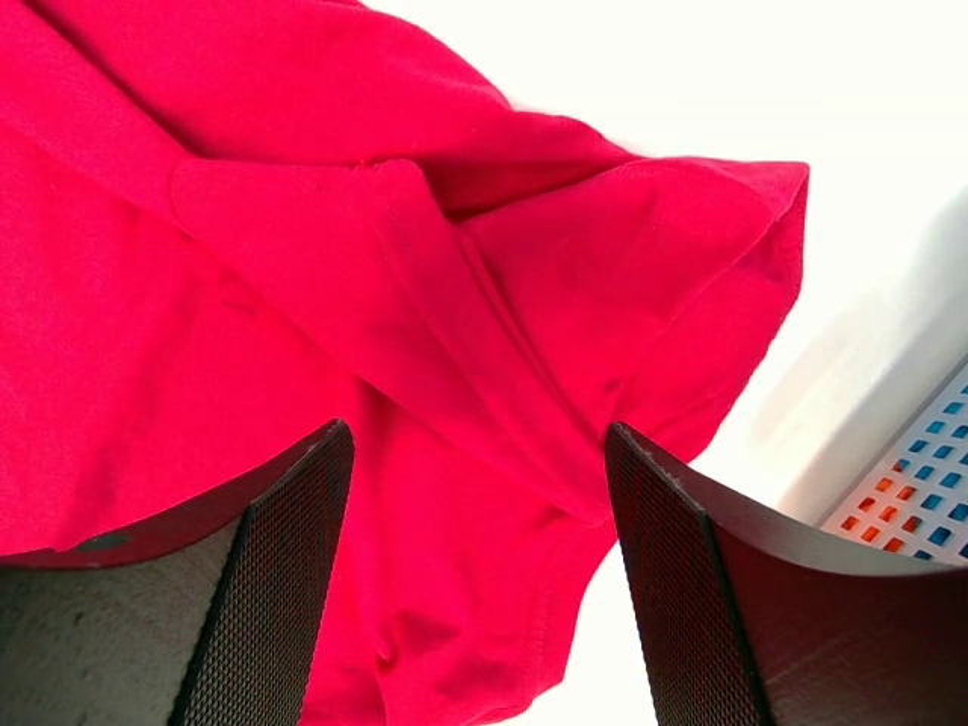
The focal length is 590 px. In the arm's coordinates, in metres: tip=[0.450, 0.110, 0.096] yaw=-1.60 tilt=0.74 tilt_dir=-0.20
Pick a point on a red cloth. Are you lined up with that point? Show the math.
Red cloth: pixel (280, 220)
Spot straight below the gripper: (449, 386)
Offset right in the picture ≈ -0.055 m
Offset up in the picture ≈ 0.055 m
Picture right, in the arm's axes = (cos(yaw), sin(yaw)) = (cos(-1.60), sin(-1.60)) = (-0.029, -1.000)
Picture up, in the arm's axes = (-sin(yaw), cos(yaw)) = (1.000, -0.029)
Move = offset right · picture right + offset up · picture up = -0.055 · (-0.029, -1.000) + 0.055 · (1.000, -0.029) = (0.057, 0.053) m
New position = tip + move = (0.450, 0.110) + (0.057, 0.053) = (0.507, 0.163) m
Length of the move = √(0.057² + 0.053²) = 0.078 m
Lined up (within 0.02 m)? 0.078 ≥ 0.02, so no
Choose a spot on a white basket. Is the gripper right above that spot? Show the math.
White basket: pixel (905, 507)
Spot straight below the gripper: (449, 386)
Offset right in the picture ≈ 0.167 m
Offset up in the picture ≈ -0.043 m
Picture right, in the arm's axes = (cos(yaw), sin(yaw)) = (cos(-1.60), sin(-1.60)) = (-0.029, -1.000)
Picture up, in the arm's axes = (-sin(yaw), cos(yaw)) = (1.000, -0.029)
Move = offset right · picture right + offset up · picture up = 0.167 · (-0.029, -1.000) + (-0.043) · (1.000, -0.029) = (-0.048, -0.166) m
New position = tip + move = (0.450, 0.110) + (-0.048, -0.166) = (0.402, -0.056) m
Length of the move = √((-0.048)² + (-0.166)²) = 0.173 m
Lined up (within 0.02 m)? 0.173 ≥ 0.02, so no
